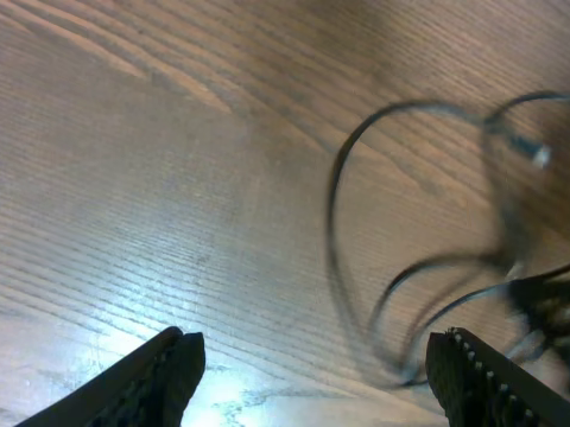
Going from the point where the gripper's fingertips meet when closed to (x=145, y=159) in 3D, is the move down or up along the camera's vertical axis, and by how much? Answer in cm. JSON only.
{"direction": "up", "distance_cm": 7.2}

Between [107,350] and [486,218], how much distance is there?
0.318 m

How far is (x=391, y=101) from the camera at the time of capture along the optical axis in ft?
0.989

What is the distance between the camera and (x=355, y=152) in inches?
11.83

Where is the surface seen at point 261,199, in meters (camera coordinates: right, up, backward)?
(-0.017, 0.010, -0.293)

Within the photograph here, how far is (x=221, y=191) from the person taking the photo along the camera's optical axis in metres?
0.289

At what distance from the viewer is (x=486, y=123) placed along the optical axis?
0.315 m

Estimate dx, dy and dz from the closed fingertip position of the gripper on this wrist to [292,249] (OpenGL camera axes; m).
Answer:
(-0.001, 0.006, -0.205)

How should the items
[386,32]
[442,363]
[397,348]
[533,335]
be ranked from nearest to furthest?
[442,363] < [533,335] < [386,32] < [397,348]

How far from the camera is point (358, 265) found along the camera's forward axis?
12.11 inches

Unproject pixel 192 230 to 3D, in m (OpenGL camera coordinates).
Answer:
(-0.066, -0.013, -0.288)

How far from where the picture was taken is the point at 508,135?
0.318 m

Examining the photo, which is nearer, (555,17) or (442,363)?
(442,363)

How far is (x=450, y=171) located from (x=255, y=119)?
0.165 m

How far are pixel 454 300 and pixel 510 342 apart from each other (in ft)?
0.238

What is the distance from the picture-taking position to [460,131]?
311 millimetres

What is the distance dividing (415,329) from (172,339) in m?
0.275

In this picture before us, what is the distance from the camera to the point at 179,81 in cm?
27.9

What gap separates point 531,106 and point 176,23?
29.7 cm

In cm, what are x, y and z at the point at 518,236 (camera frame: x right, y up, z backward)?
(20.8, -2.1, -32.6)

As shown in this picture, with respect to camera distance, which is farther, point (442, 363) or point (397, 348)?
point (397, 348)

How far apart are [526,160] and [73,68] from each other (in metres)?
0.362

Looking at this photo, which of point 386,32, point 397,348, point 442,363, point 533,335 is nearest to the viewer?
point 442,363

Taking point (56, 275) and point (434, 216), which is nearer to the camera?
point (56, 275)

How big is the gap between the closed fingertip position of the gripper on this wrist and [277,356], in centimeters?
22.4

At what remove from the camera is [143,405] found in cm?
7.6

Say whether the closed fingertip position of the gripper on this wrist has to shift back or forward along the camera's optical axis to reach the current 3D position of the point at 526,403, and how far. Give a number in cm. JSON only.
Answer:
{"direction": "back", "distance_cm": 3.7}
